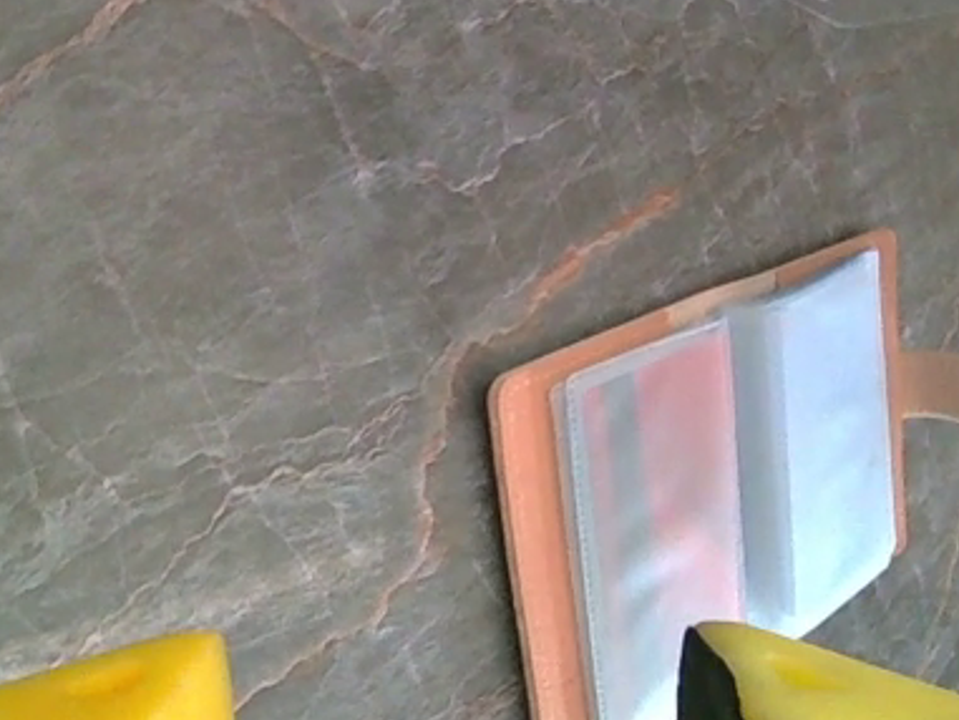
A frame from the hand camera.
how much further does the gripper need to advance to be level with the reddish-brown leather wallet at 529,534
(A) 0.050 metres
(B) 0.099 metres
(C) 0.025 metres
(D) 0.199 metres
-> B
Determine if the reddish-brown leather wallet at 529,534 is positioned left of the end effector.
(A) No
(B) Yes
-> A
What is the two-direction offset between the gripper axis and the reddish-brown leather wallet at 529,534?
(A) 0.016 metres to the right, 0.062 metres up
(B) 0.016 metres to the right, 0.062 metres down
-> B
